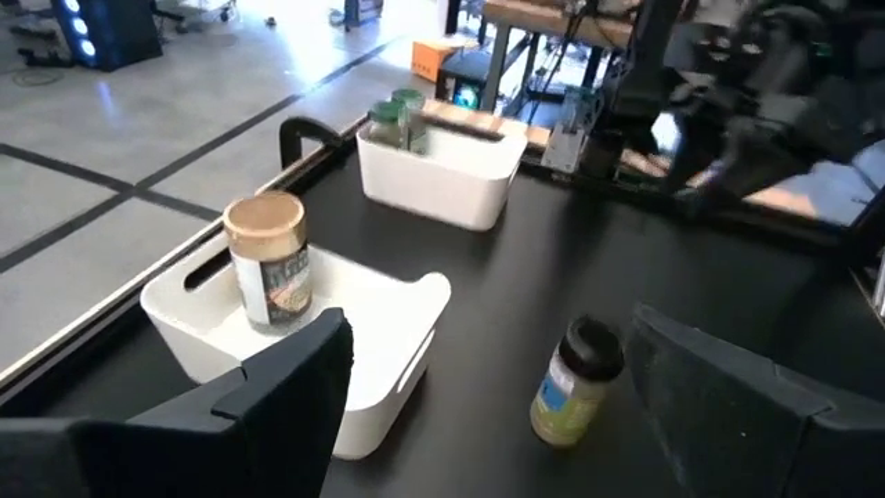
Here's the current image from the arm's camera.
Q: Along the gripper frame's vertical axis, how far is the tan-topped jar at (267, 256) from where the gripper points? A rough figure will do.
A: Move the gripper 6 centimeters down.
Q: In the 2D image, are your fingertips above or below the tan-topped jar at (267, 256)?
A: In the 2D image, the fingertips are below the tan-topped jar at (267, 256).
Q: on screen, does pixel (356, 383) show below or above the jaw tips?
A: Pixel (356, 383) appears below the jaw tips in the 2D image.
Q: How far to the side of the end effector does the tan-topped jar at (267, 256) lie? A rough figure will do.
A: 15 centimeters to the left or so.
